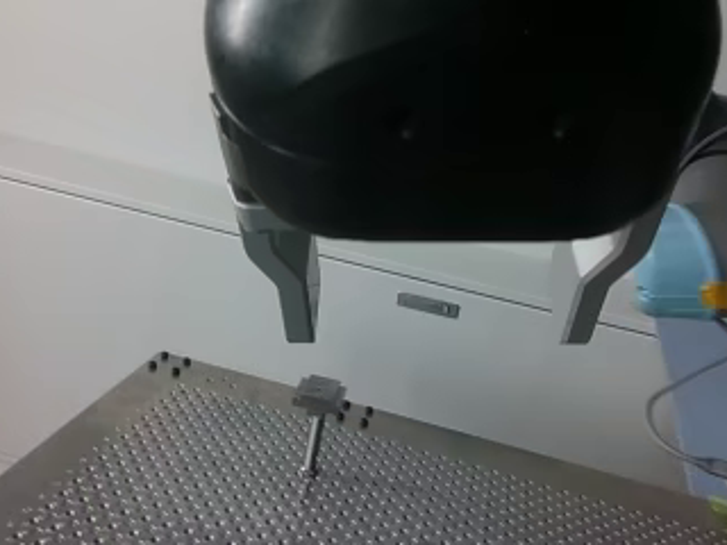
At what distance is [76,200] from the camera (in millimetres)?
1364

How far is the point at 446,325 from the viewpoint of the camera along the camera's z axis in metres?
1.270

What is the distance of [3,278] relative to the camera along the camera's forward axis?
146.7cm

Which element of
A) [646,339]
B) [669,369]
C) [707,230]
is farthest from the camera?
[646,339]

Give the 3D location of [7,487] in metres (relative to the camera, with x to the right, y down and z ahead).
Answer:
(-0.314, 0.190, 0.617)

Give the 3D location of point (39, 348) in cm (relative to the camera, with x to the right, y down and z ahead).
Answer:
(-69.4, 16.4, 150.8)

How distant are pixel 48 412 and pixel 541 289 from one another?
3.637 ft

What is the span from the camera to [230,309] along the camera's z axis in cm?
136.3

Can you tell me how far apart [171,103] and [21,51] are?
358 mm

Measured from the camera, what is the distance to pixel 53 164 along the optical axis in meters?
1.489

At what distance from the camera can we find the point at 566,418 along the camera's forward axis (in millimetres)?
1277

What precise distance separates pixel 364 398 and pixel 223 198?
509 millimetres

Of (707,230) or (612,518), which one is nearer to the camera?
(707,230)

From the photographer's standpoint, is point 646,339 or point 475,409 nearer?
point 646,339

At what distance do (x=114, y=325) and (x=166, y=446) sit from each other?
2.615 ft

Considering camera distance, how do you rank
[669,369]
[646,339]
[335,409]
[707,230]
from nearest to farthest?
1. [707,230]
2. [335,409]
3. [669,369]
4. [646,339]

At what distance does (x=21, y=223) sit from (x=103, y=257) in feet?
0.595

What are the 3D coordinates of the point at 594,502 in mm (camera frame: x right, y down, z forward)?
(253, 253, 745)

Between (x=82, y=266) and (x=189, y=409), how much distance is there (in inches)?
29.45

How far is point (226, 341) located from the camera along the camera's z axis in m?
1.390

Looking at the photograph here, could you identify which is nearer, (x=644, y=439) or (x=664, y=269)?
(x=664, y=269)

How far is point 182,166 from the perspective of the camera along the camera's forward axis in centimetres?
155.2

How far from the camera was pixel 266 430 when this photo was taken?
0.767 m
